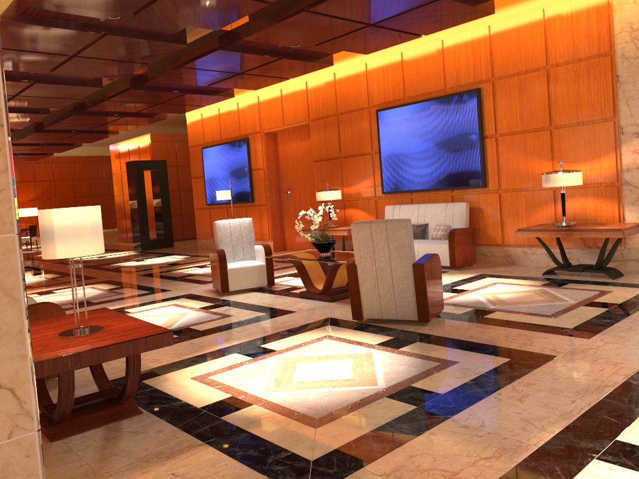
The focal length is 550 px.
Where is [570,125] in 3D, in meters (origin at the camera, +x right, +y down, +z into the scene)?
(3.26, -1.20, 7.19)

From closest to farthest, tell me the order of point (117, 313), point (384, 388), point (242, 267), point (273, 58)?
point (384, 388) < point (117, 313) < point (242, 267) < point (273, 58)

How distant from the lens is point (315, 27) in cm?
684

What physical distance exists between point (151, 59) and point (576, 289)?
6.19m

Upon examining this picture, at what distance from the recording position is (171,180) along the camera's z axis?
58.8 feet

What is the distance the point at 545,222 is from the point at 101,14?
240 inches

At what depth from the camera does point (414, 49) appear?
887 centimetres

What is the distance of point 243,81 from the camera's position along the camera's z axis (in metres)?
9.66

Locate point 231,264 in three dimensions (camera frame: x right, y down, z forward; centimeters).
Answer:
(-117, 63, 735)

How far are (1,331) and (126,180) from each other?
18.4 meters

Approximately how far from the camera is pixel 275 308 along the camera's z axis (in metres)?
6.14

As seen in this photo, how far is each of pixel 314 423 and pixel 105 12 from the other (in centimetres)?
479

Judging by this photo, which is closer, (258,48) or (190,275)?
(258,48)

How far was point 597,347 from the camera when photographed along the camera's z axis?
3.93 metres

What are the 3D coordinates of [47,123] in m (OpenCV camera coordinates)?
(-6.46, -2.24, 13.14)

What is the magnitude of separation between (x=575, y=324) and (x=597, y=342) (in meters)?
0.54

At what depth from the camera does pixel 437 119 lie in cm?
861

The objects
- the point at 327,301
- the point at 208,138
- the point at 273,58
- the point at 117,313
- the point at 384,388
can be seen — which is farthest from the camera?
the point at 208,138

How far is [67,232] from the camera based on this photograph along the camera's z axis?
306 centimetres

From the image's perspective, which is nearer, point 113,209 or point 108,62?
point 108,62

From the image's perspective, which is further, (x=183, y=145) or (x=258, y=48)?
(x=183, y=145)

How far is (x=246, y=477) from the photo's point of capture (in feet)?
8.13

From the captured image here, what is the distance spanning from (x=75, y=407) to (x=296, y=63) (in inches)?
256
